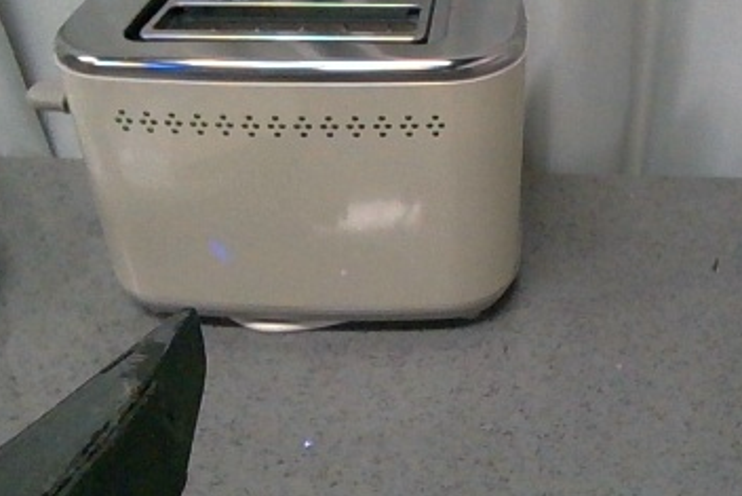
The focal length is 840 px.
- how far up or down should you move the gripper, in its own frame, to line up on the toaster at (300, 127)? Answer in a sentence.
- The up/down offset of the toaster at (300, 127) from the tool axis, in the gripper's own frame, is 0.136 m down.
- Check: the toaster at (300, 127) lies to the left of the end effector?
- Yes.
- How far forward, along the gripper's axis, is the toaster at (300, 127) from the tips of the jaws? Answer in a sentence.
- The approach depth from the fingertips to the toaster at (300, 127) is about 0.295 m.
